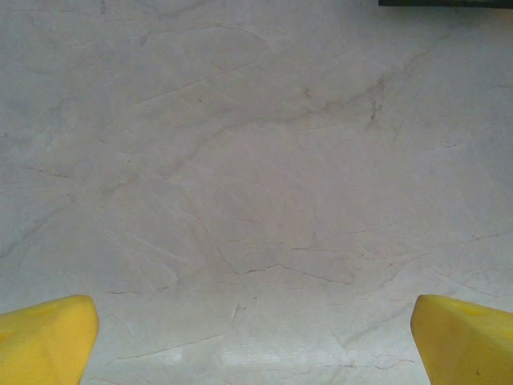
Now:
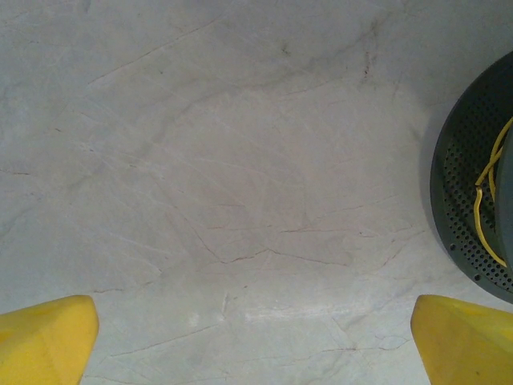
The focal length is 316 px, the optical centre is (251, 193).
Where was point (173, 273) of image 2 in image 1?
[189, 280]
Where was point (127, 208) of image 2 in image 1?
[155, 215]
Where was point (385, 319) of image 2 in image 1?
[380, 338]
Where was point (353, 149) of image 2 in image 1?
[359, 181]
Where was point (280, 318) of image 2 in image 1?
[284, 330]
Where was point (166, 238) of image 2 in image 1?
[186, 246]
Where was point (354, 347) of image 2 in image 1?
[352, 364]
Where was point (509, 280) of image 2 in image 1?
hidden
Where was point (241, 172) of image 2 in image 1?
[261, 192]
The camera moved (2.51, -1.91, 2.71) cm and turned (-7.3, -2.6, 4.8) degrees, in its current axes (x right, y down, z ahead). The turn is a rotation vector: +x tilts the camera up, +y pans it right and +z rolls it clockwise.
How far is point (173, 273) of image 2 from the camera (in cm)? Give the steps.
In image 1: (189, 280)
Lens distortion: small
With the camera's turn undone = (189, 280) rotated by (7.3, 2.6, -4.8) degrees = (211, 242)
Disparity in x = 211 - 173 = 38 px
Pixels from centre = 211 - 251 = -40 px
Depth = (focal length * move right - pixels from centre * move ahead) / disparity = (316 * 2.51 - (-40) * 2.71) / 38 = (793.16 - (-108.4)) / 38 = 901.56 / 38 = 23.7 cm
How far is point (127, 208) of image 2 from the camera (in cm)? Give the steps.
In image 1: (155, 215)
Lens distortion: small
With the camera's turn undone = (155, 215) rotated by (7.3, 2.6, -4.8) degrees = (171, 182)
Disparity in x = 171 - 127 = 44 px
Pixels from centre = 171 - 251 = -80 px
Depth = (focal length * move right - pixels from centre * move ahead) / disparity = (316 * 2.51 - (-80) * 2.71) / 44 = (793.16 - (-216.8)) / 44 = 1009.96 / 44 = 23.0 cm
